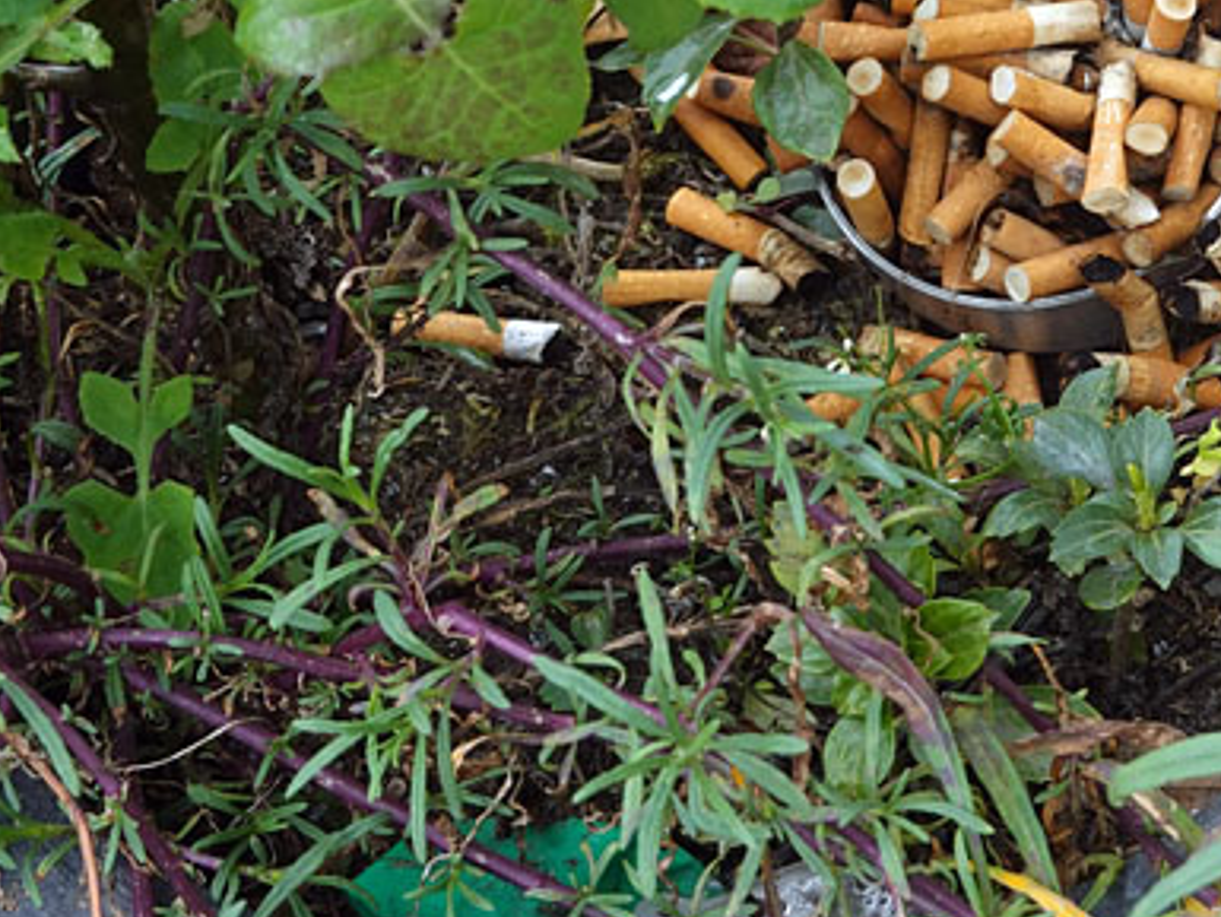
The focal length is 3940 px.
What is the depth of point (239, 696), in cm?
62.7
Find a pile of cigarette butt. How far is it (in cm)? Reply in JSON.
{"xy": [1048, 106], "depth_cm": 70.6}
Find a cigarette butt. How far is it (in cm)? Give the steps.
Location: (686, 287)
Edge pixels: (600, 287), (778, 287)
Size in pixels = 778 - 600 = 178 px
True size ~ 3.1 cm
Distance from the camera = focal length * true size / size in pixels = 3940 * 3.1 / 178 = 68.6 cm
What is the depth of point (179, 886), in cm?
59.6
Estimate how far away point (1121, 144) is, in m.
0.698
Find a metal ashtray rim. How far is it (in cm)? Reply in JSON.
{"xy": [1168, 271], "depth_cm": 69.5}
